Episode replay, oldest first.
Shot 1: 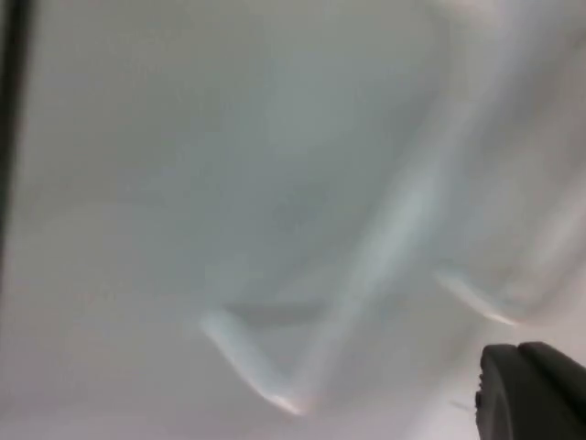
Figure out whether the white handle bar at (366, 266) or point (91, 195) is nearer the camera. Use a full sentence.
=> Of point (91, 195) and the white handle bar at (366, 266), the shallower in depth is point (91, 195).
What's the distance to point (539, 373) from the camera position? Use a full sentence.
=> In camera coordinates, point (539, 373) has a depth of 10 cm.
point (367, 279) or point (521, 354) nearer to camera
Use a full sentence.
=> Between point (521, 354) and point (367, 279), the nearer to the camera turns out to be point (521, 354).
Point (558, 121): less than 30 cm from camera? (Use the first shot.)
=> Yep
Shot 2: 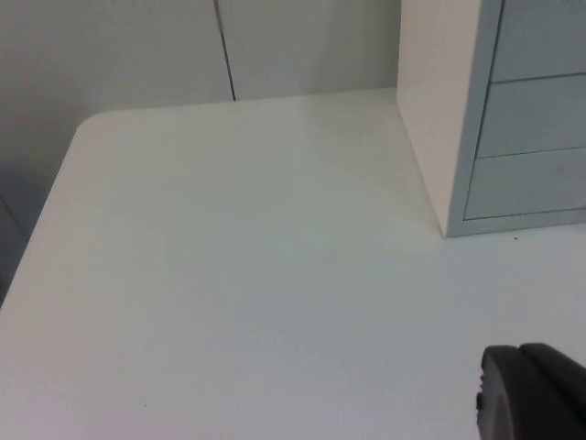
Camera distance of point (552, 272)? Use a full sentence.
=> The depth at point (552, 272) is 52 cm.
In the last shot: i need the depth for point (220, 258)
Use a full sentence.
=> Relative to the camera, point (220, 258) sits at a depth of 56 cm.
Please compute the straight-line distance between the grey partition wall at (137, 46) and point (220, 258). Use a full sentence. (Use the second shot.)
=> The 3D distance between the grey partition wall at (137, 46) and point (220, 258) comes to 33 cm.
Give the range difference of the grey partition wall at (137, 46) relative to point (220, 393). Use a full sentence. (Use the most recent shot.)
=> The grey partition wall at (137, 46) sits deeper in the scene than point (220, 393), by 26 cm.
